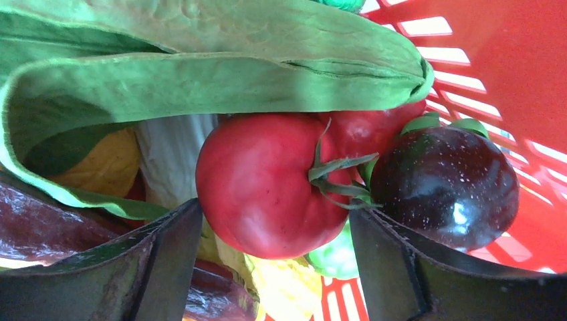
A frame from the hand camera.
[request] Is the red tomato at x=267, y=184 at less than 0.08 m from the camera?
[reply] No.
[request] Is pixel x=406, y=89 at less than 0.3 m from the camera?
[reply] Yes.
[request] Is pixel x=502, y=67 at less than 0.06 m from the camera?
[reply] No.
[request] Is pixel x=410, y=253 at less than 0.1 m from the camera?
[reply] Yes.
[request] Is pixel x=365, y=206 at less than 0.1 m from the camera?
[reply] No.
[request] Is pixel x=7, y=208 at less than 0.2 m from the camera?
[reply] Yes.
